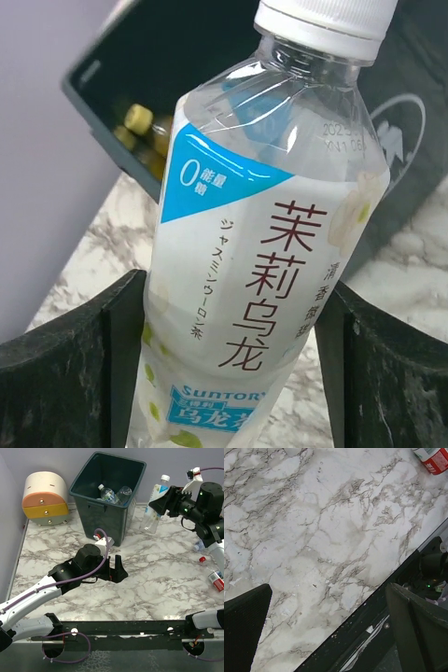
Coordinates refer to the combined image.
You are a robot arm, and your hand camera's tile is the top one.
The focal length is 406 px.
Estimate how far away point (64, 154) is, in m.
0.812
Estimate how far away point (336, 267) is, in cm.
10.0
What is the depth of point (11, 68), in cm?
70.1
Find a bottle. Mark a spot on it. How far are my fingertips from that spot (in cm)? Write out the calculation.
Where the fingertips would meet: at (228, 277), depth ≈ 14.9 cm
Bottle: at (258, 244), depth ≈ 9.0 cm
Forward = object depth - fingertip depth = 9.0 - 14.9 = -5.9 cm
Right of the fingertips ≈ 0.9 cm
Down from the fingertips ≈ -1.4 cm
Distance = √(forward² + right² + down²) = √((-5.9)² + 0.9² + (-1.4)²) = 6.1 cm
